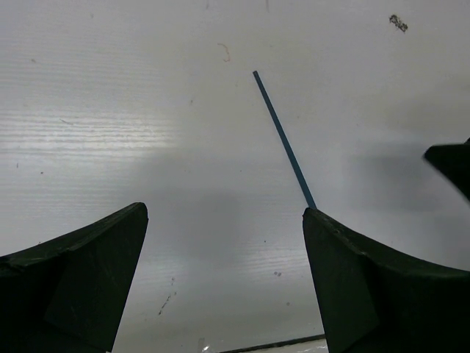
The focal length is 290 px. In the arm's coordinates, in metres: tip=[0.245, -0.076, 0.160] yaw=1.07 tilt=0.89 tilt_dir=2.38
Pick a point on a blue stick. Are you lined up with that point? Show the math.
Blue stick: at (297, 170)
Where the gripper would land if lowered straight down: (186, 190)
Error right in the picture ~ 0.125 m
Error up in the picture ~ 0.020 m
Picture right, in the arm's axes = (cos(yaw), sin(yaw)) = (cos(1.07), sin(1.07)) = (0.480, 0.877)
Picture up, in the arm's axes = (-sin(yaw), cos(yaw)) = (-0.877, 0.480)
Move = error right * picture right + error up * picture up = 0.125 * (0.480, 0.877) + 0.020 * (-0.877, 0.480) = (0.042, 0.119) m
Target = tip + move = (0.245, -0.076) + (0.042, 0.119) = (0.287, 0.043) m
Distance to move = sqrt(0.042**2 + 0.119**2) = 0.126 m
Lined up (within 0.02 m)? 0.126 >= 0.02, so no
